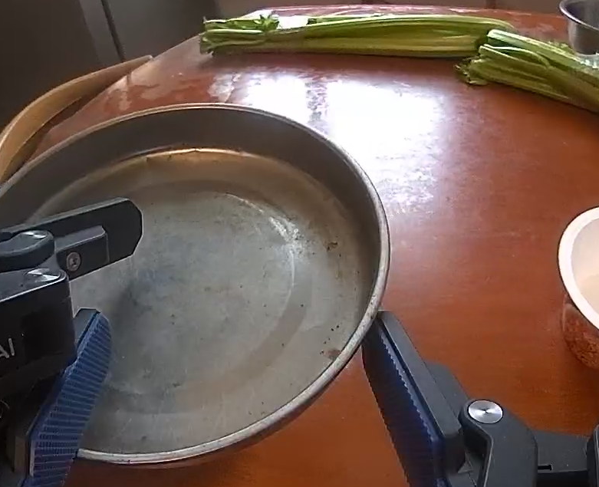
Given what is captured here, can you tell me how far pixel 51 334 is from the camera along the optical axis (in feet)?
0.25

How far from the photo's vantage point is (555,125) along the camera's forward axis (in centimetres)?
41.2

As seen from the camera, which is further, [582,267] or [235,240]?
[582,267]

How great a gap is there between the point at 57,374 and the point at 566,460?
0.10 metres

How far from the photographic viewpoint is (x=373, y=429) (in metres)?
0.24

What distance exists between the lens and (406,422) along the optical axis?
0.294ft

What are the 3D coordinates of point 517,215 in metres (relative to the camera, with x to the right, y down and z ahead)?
(0.168, -0.018, 0.336)

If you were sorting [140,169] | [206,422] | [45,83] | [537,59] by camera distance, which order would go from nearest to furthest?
[206,422] < [140,169] < [537,59] < [45,83]

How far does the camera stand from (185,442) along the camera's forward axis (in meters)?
0.11

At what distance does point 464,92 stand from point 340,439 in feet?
1.26

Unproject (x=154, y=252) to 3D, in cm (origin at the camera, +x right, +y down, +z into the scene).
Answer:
(-4.8, 0.4, 15.2)

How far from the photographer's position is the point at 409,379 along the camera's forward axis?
9.3 centimetres

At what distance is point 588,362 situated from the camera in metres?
0.24

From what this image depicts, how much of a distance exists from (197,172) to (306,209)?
44 mm

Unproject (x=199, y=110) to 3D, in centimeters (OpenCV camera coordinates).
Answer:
(-3.7, -4.9, 16.7)

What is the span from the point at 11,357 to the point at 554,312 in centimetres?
29.5

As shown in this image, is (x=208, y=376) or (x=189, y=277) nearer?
(x=208, y=376)

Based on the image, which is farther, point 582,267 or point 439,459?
point 582,267

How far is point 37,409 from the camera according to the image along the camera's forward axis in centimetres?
7.4

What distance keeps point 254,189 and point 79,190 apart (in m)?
0.07

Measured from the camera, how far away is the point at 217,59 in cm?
59.9

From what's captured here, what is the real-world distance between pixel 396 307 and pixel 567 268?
0.11 metres

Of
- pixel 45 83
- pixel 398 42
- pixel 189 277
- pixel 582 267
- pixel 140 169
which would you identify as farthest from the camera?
pixel 45 83
